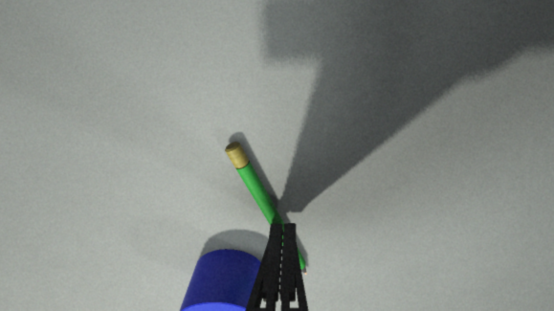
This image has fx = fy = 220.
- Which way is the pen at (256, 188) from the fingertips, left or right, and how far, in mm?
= left 14
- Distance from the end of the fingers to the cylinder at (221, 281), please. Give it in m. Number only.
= 0.055
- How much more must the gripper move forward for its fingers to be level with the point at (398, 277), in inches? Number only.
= 0.6
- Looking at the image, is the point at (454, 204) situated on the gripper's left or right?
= right
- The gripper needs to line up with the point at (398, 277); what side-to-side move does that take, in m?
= right 0.096
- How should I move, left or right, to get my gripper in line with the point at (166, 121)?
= left
